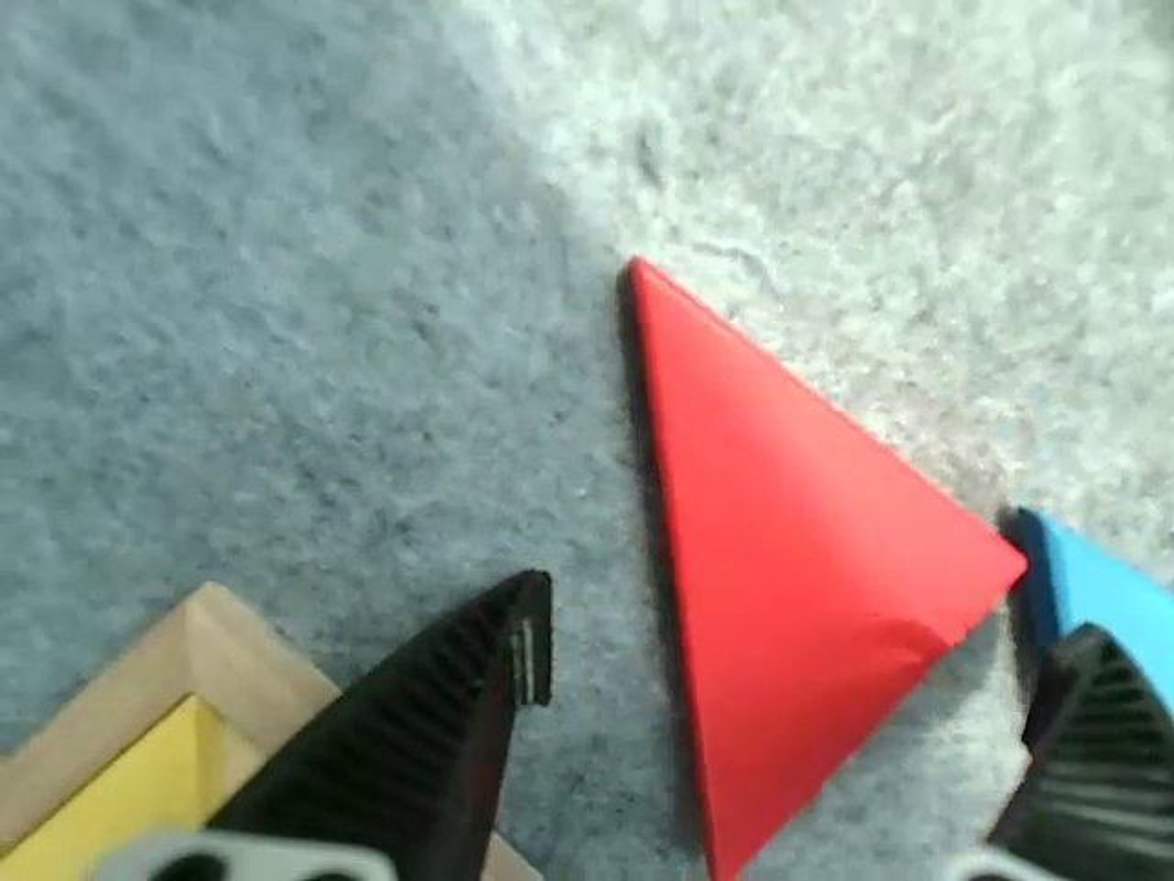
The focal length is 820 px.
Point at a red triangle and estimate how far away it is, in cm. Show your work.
Location: (830, 573)
Opposite edges: (675, 569), (986, 528)
Size in the image = sqrt((986 - 675)**2 + (569 - 528)**2) = 314 px
Physical size ~ 4.4 cm
Depth = focal length * physical size / size in the image = 820 * 4.4 / 314 = 11.5 cm
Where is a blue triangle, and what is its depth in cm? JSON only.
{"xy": [1074, 582], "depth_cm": 11.8}
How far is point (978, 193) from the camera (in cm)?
11.2
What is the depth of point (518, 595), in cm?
11.1
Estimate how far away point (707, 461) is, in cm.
11.3
